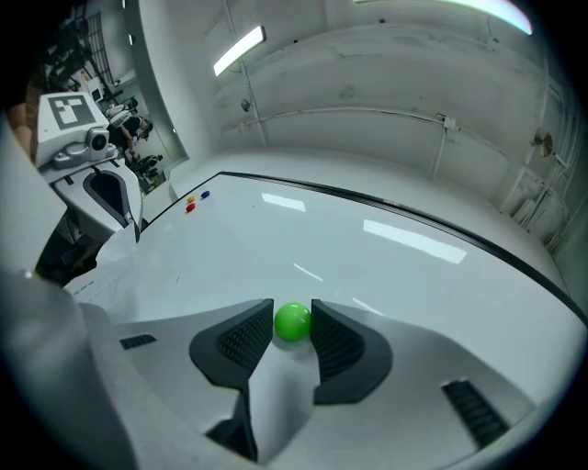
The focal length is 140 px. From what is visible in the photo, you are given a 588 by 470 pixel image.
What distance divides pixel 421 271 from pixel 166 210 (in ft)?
2.130

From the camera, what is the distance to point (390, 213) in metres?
0.152

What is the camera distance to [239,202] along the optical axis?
0.261 m

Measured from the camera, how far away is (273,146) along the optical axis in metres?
2.006

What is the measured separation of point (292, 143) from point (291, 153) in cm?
31.7

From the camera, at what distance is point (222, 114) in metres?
2.272

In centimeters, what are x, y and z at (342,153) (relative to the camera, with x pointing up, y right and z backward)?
(89.5, 53.2, -137.1)

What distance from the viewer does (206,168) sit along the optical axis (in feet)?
6.758

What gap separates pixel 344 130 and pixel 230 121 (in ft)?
8.309

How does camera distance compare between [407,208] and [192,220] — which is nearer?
[407,208]

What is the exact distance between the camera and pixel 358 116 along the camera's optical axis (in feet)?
3.360

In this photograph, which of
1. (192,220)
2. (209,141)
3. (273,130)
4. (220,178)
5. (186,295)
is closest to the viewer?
(186,295)

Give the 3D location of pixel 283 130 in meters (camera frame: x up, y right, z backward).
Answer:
(1.462, -0.154, -1.692)

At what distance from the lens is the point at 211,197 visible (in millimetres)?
325

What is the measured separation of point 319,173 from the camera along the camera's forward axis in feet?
3.753

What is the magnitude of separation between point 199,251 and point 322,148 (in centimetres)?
181.0

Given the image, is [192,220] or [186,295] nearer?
[186,295]
